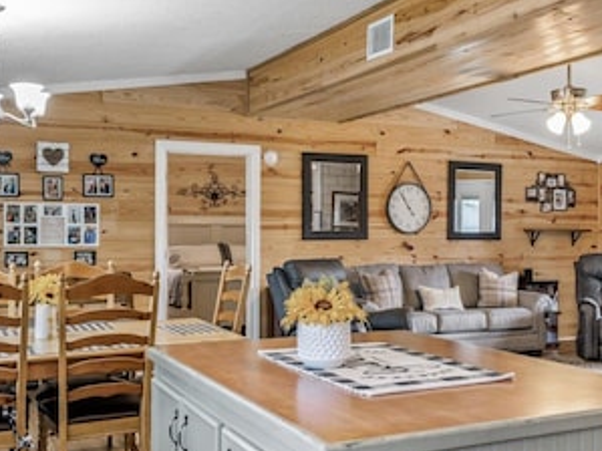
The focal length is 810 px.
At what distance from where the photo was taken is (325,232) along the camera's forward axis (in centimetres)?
792

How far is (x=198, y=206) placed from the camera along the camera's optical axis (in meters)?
7.58

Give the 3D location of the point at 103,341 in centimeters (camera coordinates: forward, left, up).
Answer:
(368, 86, -51)

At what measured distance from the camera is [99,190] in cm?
705

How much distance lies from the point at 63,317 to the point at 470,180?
5872 mm

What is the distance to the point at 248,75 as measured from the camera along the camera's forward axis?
7.36 metres

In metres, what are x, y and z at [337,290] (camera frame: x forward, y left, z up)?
(2.45, -0.11, -0.20)

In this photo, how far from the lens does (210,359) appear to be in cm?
253

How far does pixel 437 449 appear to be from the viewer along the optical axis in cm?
163

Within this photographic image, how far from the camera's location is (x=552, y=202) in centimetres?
903

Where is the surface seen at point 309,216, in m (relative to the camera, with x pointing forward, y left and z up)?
(7.86, -0.09, 0.09)

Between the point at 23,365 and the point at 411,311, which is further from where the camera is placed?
the point at 411,311

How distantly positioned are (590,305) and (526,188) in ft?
5.74

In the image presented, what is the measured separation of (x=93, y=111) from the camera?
7044 millimetres

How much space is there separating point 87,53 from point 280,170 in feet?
8.42

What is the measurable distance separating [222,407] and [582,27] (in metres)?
2.77

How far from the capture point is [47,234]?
690 cm

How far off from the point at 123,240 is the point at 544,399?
5.64 meters

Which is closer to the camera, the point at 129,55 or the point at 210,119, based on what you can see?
the point at 129,55

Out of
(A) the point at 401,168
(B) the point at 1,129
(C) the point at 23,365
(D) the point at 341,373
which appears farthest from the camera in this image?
(A) the point at 401,168

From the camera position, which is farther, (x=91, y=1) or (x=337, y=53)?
(x=337, y=53)

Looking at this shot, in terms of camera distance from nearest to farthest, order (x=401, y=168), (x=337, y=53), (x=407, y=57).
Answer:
(x=407, y=57) < (x=337, y=53) < (x=401, y=168)

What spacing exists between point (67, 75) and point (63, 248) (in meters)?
1.43
